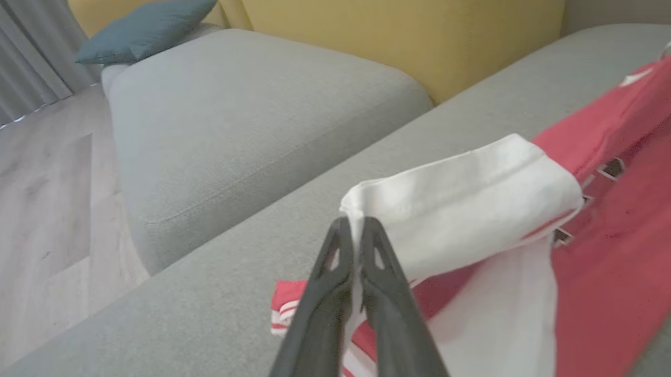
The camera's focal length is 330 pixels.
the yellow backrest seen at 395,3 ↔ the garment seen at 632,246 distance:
587 mm.
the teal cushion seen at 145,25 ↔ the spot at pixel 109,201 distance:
712 mm.
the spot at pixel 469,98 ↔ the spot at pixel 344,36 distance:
495 mm.
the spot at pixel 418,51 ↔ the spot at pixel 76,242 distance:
1191 mm.
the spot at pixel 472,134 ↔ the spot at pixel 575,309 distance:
217 mm.
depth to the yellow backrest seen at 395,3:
626 mm.
